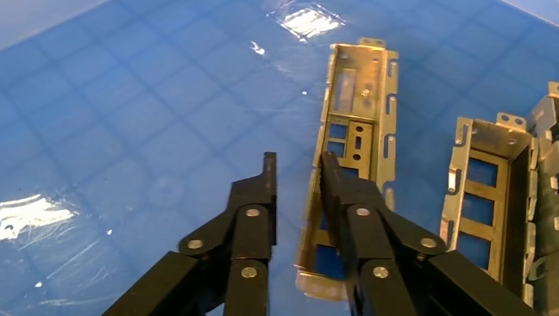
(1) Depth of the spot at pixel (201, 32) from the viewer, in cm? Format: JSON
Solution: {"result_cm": 24.3}
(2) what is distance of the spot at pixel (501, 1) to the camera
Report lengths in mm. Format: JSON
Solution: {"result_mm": 259}
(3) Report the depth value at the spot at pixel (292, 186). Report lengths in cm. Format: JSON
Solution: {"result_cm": 18.0}
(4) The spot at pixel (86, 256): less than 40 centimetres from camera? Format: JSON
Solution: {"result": true}
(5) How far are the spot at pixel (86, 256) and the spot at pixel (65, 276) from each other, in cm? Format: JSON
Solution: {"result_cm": 1.1}
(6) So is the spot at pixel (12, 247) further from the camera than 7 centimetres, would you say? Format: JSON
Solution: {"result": true}
